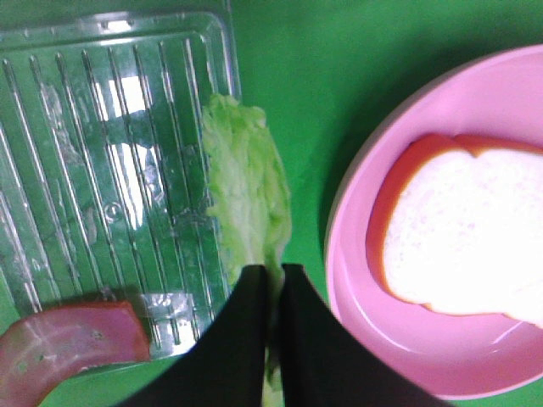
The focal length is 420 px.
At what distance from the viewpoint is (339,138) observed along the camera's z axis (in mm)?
221

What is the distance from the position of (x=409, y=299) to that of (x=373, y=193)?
0.212ft

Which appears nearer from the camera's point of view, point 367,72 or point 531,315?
point 367,72

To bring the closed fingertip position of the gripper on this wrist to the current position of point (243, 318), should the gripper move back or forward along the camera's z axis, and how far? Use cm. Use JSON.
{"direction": "back", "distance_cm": 3.3}

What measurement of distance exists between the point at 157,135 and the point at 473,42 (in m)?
0.167

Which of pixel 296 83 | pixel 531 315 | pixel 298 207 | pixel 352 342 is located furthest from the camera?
pixel 531 315

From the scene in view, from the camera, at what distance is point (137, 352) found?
0.231m

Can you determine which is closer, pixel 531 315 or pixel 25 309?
pixel 25 309

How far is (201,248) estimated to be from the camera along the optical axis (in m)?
0.228

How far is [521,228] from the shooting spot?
0.759 ft

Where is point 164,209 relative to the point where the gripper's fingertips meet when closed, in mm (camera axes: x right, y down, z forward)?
(-55, -19, 96)

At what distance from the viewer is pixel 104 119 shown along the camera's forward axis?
19.7 cm

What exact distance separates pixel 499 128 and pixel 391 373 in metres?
0.202

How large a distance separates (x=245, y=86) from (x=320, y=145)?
5.0cm

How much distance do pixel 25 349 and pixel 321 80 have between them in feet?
0.659

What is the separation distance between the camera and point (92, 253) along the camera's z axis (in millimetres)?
218

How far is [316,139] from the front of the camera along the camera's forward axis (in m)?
0.219

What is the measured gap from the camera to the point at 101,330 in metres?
0.224

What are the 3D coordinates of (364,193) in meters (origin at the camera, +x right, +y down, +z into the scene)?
(0.050, 0.005, 0.223)

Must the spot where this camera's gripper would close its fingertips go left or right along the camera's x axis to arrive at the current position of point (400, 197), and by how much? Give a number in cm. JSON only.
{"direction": "right", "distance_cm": 6.7}

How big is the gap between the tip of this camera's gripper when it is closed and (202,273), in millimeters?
120

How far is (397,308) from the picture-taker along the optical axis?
9.89 inches

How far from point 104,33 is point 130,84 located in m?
0.023

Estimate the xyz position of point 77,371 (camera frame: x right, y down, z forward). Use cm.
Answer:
(-10.6, 10.3, 23.3)

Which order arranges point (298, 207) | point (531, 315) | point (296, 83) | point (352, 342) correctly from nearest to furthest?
point (352, 342)
point (296, 83)
point (298, 207)
point (531, 315)

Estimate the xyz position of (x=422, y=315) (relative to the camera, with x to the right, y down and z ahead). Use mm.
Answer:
(93, 79, 257)

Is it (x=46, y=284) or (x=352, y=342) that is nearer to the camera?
(x=352, y=342)
